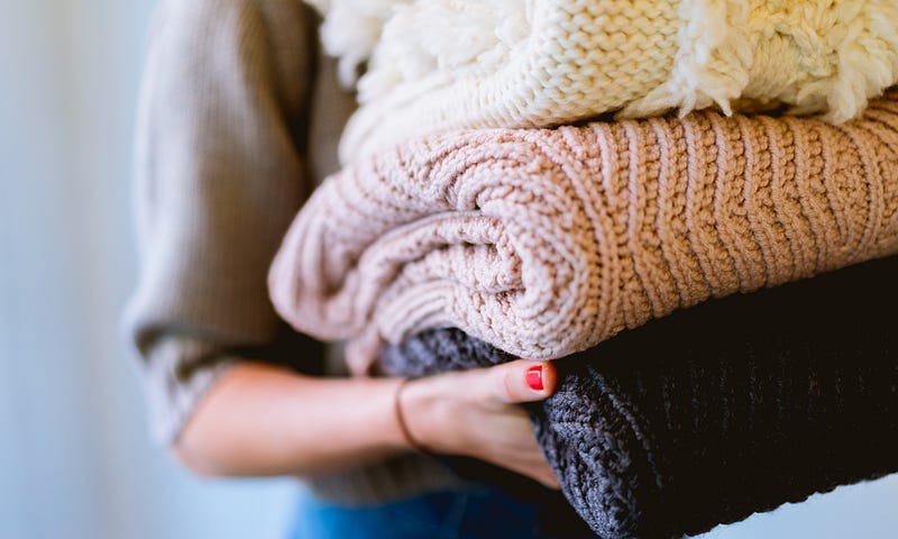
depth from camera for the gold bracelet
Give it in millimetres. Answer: 886
